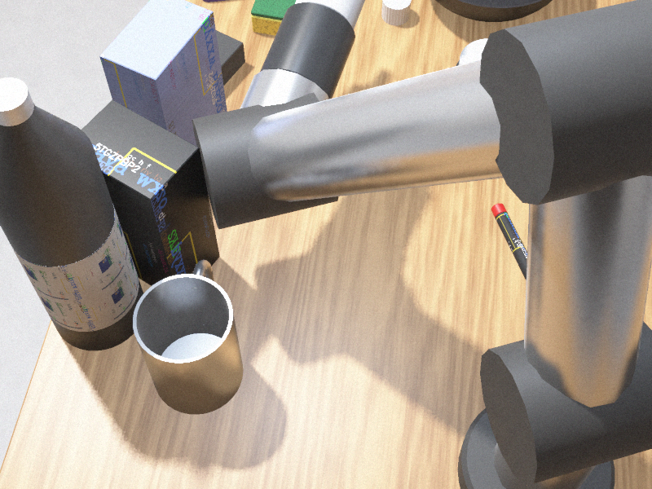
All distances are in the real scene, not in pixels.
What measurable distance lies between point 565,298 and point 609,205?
2.95 inches

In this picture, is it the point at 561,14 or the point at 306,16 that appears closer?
the point at 306,16

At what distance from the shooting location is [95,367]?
0.869m

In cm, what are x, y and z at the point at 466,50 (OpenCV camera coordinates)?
(13.9, -19.1, 92.5)

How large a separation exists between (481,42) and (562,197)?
0.459m

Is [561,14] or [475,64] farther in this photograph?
[561,14]

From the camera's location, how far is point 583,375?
1.970 ft

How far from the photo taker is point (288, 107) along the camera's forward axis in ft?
2.570

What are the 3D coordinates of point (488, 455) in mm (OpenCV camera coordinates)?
(137, 178, 787)

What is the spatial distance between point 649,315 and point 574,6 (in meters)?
0.417

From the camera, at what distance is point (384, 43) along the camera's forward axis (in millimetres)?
1085

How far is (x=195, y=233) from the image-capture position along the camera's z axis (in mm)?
857

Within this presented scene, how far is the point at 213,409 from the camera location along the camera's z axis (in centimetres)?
84.4

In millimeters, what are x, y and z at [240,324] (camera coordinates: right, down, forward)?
(-82, 77, 892)

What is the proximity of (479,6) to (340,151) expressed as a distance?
17.59 inches

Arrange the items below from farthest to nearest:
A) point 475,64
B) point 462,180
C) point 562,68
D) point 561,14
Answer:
1. point 561,14
2. point 462,180
3. point 475,64
4. point 562,68

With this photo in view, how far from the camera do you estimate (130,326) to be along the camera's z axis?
87.4 cm

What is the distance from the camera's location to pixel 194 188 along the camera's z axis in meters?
0.812

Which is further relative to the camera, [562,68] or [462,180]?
[462,180]

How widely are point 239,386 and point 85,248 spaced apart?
204 millimetres

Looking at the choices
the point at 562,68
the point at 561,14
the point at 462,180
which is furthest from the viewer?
the point at 561,14

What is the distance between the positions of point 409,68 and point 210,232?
13.03 inches

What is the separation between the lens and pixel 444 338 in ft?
2.900
